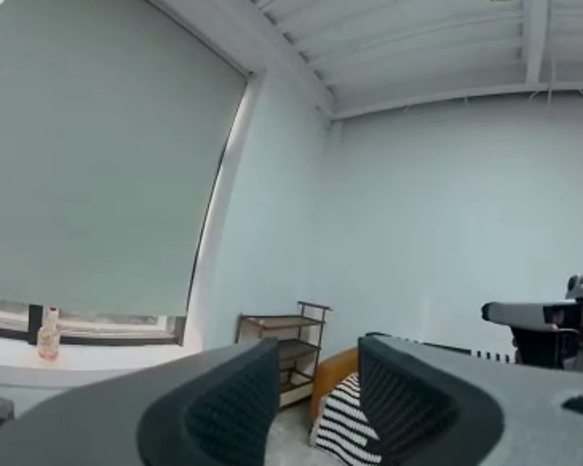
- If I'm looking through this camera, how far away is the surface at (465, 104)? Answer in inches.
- 68.7 in
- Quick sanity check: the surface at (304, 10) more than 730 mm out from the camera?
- Yes
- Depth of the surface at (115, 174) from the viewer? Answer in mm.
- 1204 mm
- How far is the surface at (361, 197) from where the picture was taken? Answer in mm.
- 2210 mm
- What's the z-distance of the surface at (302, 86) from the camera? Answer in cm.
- 206.4 cm
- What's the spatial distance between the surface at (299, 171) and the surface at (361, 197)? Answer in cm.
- 63.9 cm
